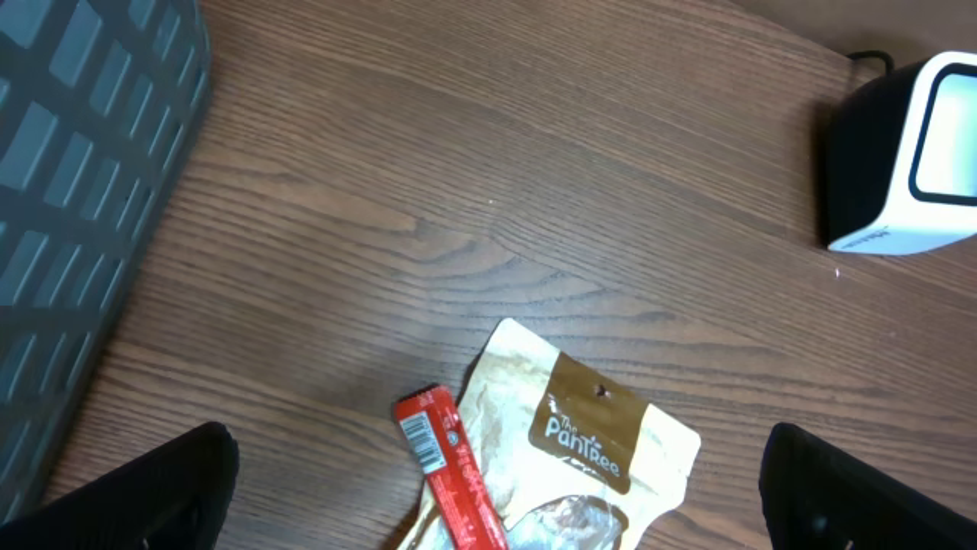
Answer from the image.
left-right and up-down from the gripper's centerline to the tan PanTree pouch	56 millimetres to the right and 151 millimetres down
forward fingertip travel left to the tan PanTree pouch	145 millimetres
